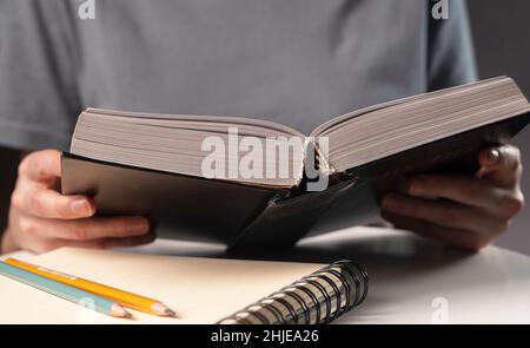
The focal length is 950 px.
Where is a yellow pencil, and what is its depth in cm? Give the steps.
Pixel: (98, 289)
Endpoints: (5, 260), (174, 314)
Span in pixels = √((174 − 5)² + (314 − 260)²) = 177 px
True span ≈ 12.7 cm
Depth = focal length × true span / span in pixels = 950 × 12.7 / 177 = 68.2 cm
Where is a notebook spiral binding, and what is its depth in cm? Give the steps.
Pixel: (309, 297)
Endpoints: (219, 323), (368, 278)
Span in pixels = √((368 − 219)² + (323 − 278)²) = 156 px
True span ≈ 11.0 cm
Depth = focal length × true span / span in pixels = 950 × 11.0 / 156 = 67.0 cm
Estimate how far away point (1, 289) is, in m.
0.716
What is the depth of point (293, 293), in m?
0.664
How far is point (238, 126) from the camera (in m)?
0.722
